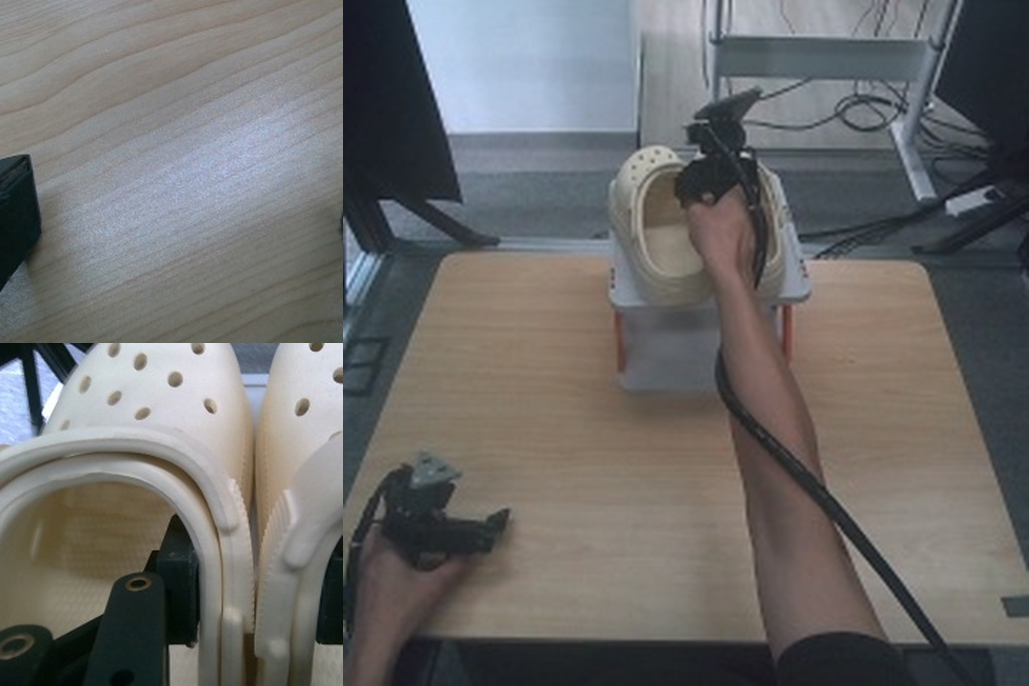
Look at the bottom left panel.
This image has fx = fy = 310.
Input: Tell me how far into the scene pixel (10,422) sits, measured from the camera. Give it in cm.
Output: I'd estimate 106.9 cm.
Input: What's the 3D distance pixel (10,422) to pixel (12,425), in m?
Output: Best guess: 0.009 m.
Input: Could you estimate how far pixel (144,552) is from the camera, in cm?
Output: It's about 16.8 cm away.
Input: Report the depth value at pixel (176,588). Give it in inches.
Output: The camera is 3.0 in from pixel (176,588).
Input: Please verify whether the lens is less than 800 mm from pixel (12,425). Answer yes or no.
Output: no
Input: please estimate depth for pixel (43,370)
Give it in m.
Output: It's 0.991 m away.
